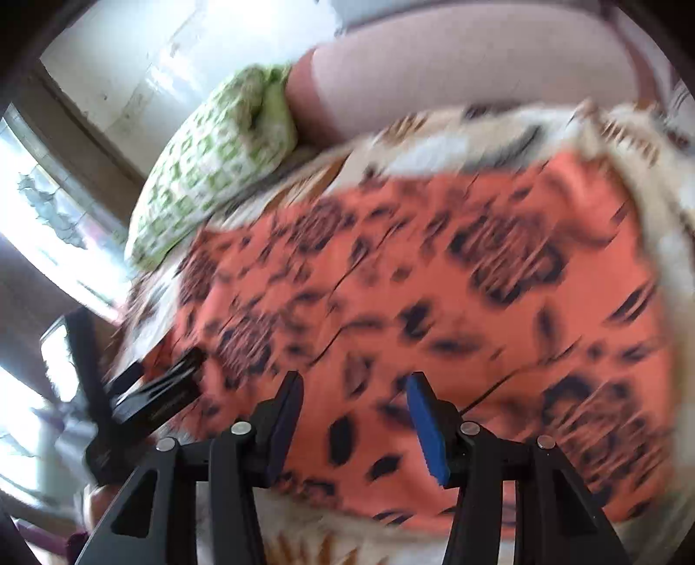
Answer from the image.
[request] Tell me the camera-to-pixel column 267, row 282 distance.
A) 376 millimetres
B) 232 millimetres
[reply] B)
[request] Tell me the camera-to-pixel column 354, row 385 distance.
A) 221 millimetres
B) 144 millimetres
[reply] B)
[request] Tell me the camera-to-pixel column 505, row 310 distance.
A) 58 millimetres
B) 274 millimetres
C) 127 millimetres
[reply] C)
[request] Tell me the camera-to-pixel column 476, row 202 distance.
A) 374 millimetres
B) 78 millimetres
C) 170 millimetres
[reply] C)
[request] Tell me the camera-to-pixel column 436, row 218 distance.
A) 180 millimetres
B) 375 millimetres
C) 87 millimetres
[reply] A)
